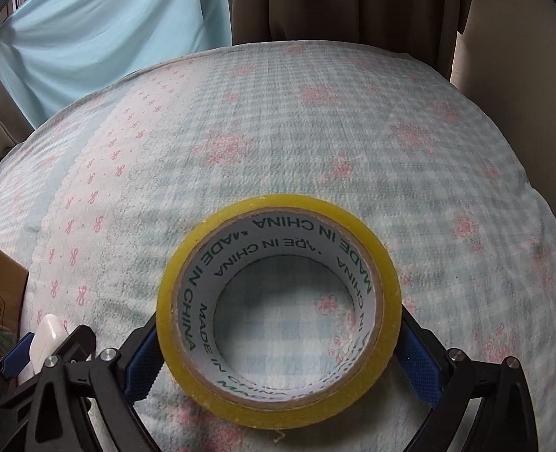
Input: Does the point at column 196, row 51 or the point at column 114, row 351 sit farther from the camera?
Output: point at column 196, row 51
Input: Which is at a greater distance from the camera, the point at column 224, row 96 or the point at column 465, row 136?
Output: point at column 224, row 96
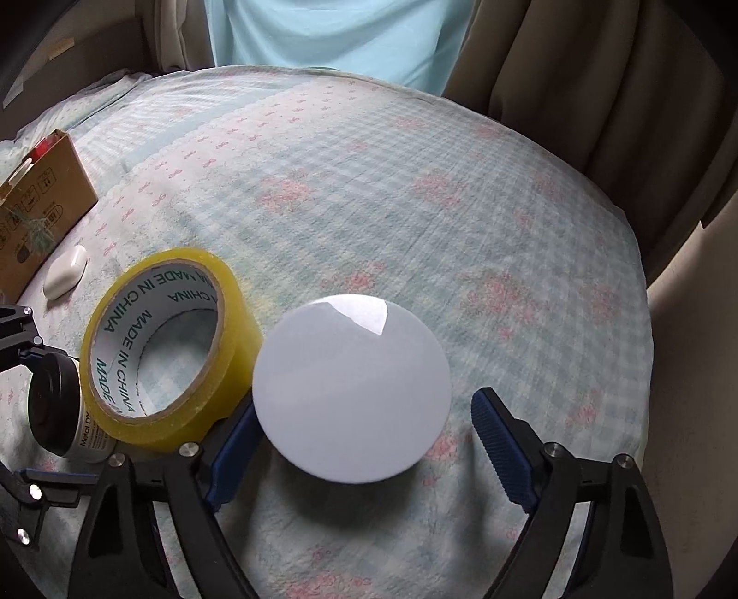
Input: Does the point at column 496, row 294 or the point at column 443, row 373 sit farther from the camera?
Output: point at column 496, row 294
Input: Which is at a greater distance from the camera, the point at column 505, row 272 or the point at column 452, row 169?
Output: point at column 452, row 169
